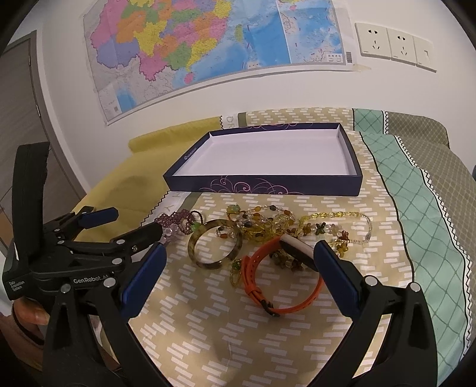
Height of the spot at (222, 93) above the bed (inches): 4.0
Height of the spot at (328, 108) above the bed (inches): 1.5
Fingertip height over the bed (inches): 2.0
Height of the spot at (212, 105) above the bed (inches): 3.0
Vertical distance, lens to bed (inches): 6.2
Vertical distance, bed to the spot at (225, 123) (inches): 0.9
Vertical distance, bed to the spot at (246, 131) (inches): 0.8
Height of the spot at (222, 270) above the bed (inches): 0.0
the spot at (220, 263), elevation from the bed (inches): 0.0
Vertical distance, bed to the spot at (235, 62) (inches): 7.1
